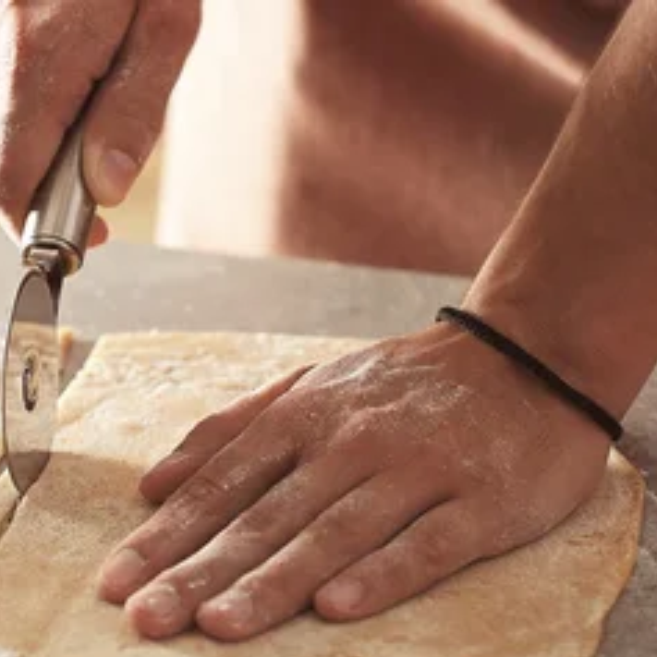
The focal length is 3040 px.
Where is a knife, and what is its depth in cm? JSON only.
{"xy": [42, 311], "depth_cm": 104.2}
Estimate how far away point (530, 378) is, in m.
1.052
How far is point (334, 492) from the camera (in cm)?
101.2
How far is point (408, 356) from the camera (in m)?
1.057
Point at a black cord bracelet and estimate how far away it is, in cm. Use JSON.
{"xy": [530, 367], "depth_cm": 105.1}
